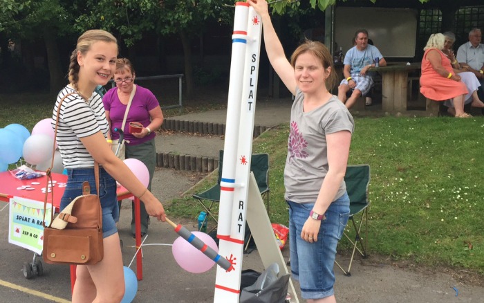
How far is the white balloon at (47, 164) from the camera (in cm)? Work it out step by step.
Opposite edges: (35, 167), (63, 167)
Real span: about 27.2 cm
Span in the image = 63 - 35 = 28 px
Focal length: about 560 px
Distance from the camera = focal length * real span / span in the image = 560 * 27.2 / 28 = 544.0 cm
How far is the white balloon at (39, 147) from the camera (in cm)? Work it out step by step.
Opposite edges: (22, 149), (53, 149)
Real span: about 27.5 cm
Span in the image = 53 - 22 = 31 px
Distance from the camera = focal length * real span / span in the image = 560 * 27.5 / 31 = 496.8 cm
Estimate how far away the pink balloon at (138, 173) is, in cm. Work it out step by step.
Opposite edges: (125, 159), (148, 186)
Real span: about 28.2 cm
Span in the image = sqrt((148 - 125)^2 + (186 - 159)^2) = 35 px
Distance from the camera = focal length * real span / span in the image = 560 * 28.2 / 35 = 451.2 cm
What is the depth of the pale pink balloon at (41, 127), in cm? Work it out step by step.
Opposite edges: (31, 130), (54, 130)
Real span: about 21.1 cm
Span in the image = 54 - 31 = 23 px
Distance from the camera = focal length * real span / span in the image = 560 * 21.1 / 23 = 513.7 cm
